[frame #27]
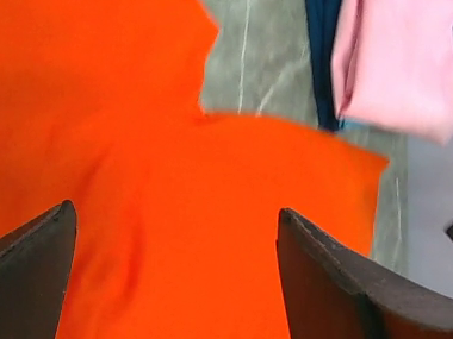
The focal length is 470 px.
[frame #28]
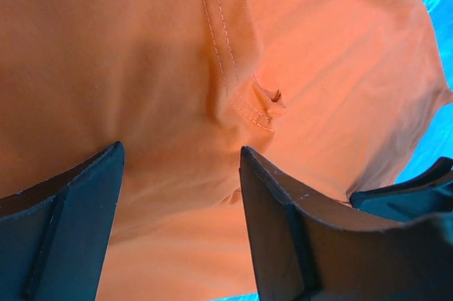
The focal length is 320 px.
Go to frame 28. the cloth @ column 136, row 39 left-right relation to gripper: left
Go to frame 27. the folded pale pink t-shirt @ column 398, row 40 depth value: 49 centimeters
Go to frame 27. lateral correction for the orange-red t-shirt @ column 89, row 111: left
